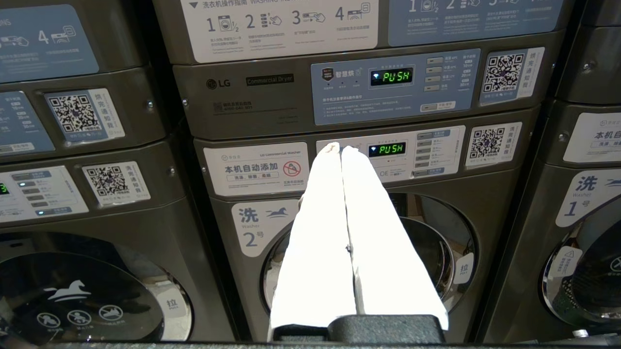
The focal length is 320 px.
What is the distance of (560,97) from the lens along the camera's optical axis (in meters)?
0.613

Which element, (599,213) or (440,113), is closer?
(440,113)

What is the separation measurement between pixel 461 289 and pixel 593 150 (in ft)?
1.449

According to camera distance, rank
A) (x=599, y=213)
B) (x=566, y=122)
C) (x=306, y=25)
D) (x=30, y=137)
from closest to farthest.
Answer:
(x=306, y=25) < (x=30, y=137) < (x=566, y=122) < (x=599, y=213)

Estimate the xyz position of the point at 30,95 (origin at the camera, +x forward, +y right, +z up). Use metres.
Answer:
(0.505, -0.444, 0.125)

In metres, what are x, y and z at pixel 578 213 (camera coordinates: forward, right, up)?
(0.700, 0.596, -0.086)

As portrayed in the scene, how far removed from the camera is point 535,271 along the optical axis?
2.634ft

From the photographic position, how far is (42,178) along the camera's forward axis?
574 mm

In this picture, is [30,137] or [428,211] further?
[428,211]

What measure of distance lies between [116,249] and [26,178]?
0.214 m

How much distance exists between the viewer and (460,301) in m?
0.861

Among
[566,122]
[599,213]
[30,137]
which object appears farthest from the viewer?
[599,213]

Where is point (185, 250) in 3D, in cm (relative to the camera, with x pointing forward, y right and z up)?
(71.2, -28.0, -17.1)

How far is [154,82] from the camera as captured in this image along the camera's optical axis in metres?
0.551

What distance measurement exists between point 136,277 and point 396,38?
2.427 ft

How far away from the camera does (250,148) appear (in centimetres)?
57.9

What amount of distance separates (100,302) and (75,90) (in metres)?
0.530

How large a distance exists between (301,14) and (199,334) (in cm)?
82.3

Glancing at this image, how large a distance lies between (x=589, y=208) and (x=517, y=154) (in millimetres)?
229

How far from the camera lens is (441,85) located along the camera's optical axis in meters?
0.544

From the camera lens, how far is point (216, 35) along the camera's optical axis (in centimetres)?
48.0

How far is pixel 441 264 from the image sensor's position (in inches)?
31.16
